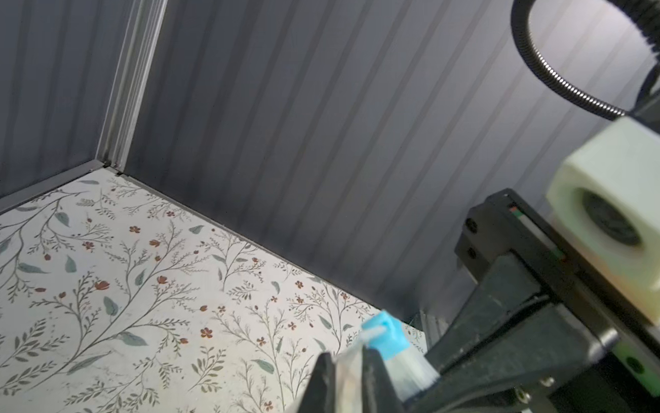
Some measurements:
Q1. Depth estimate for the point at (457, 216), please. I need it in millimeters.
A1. Close to 677 millimeters.

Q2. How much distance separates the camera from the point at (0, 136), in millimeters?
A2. Looks like 482 millimeters.

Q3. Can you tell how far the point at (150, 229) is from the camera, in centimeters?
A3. Maybe 59.7 centimeters.

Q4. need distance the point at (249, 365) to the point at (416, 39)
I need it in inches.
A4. Around 21.2 inches.

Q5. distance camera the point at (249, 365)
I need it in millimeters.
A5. It's roughly 495 millimeters from the lens.

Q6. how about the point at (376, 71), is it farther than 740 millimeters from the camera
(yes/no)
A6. No.

